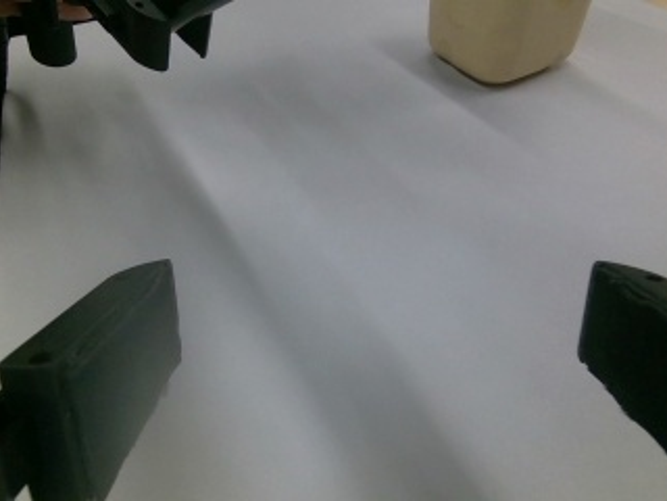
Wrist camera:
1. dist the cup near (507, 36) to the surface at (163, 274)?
26.6 cm
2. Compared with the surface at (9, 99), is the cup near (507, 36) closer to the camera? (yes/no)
yes
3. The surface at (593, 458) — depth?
14.7 cm
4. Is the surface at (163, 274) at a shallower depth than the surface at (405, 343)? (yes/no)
yes
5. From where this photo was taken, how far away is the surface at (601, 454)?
14.8 cm
